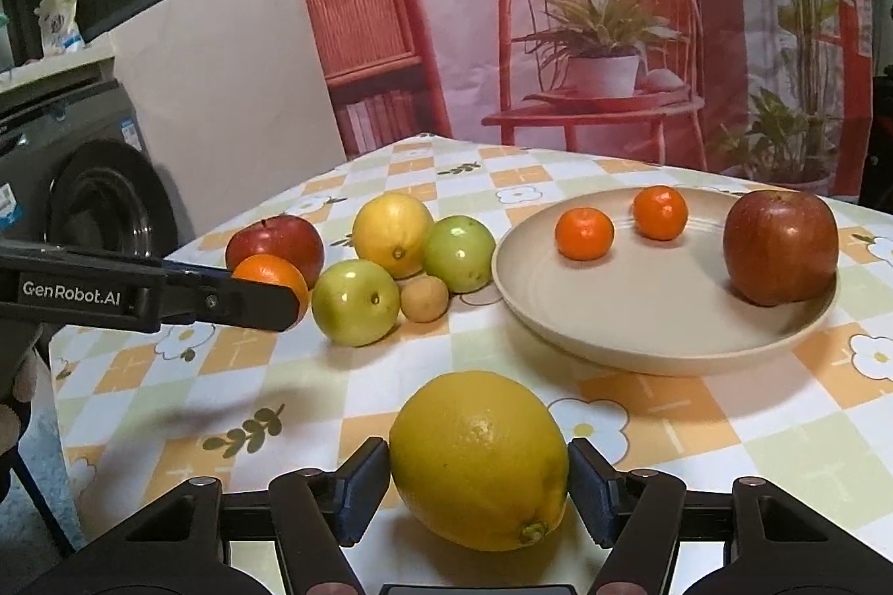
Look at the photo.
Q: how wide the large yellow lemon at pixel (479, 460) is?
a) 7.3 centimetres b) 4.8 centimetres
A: b
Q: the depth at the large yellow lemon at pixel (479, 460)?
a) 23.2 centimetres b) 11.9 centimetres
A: b
